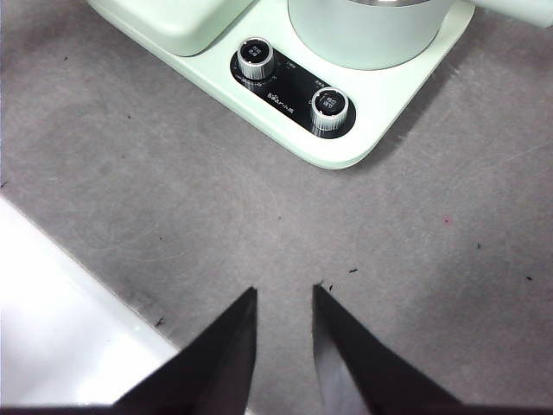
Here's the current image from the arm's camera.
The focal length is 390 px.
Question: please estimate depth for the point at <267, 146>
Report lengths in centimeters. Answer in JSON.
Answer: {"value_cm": 41.1}

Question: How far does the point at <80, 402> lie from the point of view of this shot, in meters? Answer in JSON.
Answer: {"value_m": 0.337}

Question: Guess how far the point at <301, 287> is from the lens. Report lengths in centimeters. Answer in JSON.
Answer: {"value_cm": 36.6}

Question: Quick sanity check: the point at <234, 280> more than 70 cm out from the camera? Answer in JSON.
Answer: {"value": false}

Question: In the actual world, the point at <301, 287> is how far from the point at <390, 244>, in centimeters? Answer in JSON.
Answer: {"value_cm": 9.5}

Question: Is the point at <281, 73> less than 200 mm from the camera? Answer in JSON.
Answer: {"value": false}

